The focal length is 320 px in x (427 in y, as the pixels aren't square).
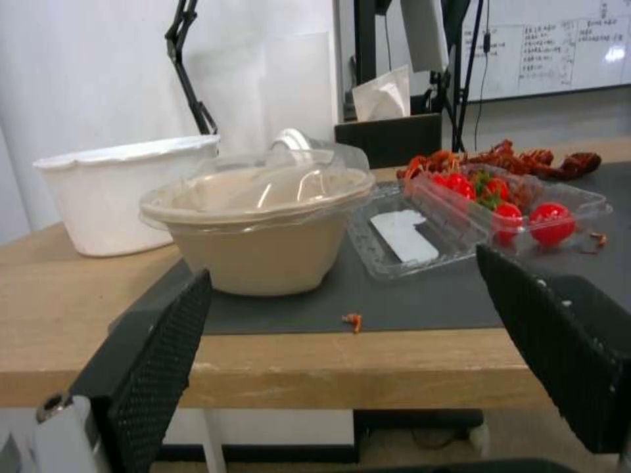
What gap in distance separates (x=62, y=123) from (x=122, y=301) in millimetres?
804

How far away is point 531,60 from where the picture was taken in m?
2.238

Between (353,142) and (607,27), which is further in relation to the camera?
(607,27)

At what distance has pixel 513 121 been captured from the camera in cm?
251.3

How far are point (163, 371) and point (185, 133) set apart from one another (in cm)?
83.6

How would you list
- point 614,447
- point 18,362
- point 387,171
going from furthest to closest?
point 387,171, point 18,362, point 614,447

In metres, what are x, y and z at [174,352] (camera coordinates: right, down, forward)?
(-0.040, 0.025, 0.093)

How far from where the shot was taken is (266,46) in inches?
28.92

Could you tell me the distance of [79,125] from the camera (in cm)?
85.1

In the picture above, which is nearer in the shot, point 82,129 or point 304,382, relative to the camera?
point 304,382

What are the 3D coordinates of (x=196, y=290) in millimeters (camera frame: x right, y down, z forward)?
(-39, 13, 107)

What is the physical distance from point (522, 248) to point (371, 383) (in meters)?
0.177

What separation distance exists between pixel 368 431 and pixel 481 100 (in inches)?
79.87

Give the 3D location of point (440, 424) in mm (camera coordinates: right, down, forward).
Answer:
(437, 480, 1095)

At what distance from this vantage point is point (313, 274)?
9.71 inches

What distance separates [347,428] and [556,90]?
7.946ft

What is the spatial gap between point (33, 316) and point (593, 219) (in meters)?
0.486

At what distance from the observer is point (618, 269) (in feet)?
0.778

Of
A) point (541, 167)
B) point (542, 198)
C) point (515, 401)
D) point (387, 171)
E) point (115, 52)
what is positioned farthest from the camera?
point (115, 52)

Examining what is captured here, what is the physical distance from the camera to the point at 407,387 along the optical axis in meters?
0.177

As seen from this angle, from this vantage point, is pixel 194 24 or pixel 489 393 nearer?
pixel 489 393

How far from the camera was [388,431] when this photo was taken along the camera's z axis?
1.121 metres

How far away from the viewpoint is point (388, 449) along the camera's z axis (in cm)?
106.4
